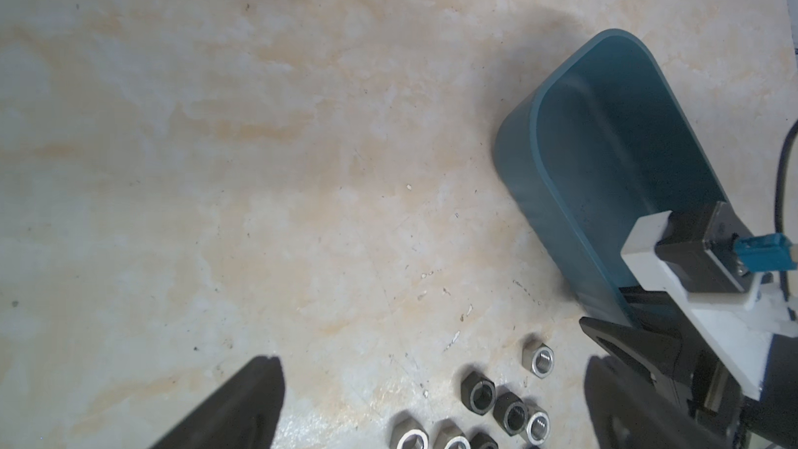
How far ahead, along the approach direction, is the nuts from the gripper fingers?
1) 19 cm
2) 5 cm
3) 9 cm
3
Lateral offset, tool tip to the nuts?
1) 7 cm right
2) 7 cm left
1
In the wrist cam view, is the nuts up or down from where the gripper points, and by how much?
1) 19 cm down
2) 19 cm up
1
